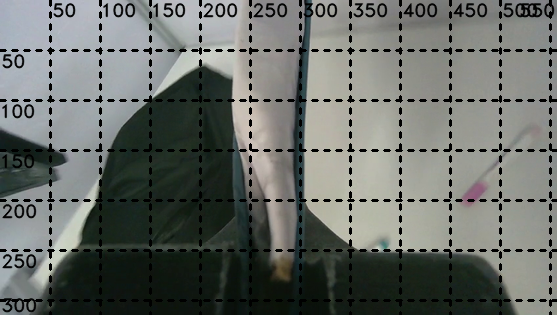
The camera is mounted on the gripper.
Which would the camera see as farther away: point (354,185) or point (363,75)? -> Point (363,75).
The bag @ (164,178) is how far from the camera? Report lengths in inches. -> About 19.7 inches.
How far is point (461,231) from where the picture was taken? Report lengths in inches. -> About 12.8 inches.
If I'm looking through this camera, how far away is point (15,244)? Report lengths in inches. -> About 25.8 inches.
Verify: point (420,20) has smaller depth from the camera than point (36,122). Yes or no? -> Yes.
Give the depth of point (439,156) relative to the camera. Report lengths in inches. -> About 14.9 inches.
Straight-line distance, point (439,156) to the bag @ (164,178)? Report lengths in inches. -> About 17.2 inches.
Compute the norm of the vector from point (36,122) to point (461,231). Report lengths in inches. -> About 33.6 inches.
